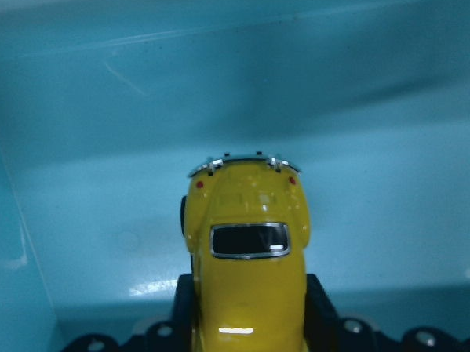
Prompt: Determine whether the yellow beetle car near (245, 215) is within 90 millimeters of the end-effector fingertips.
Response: yes

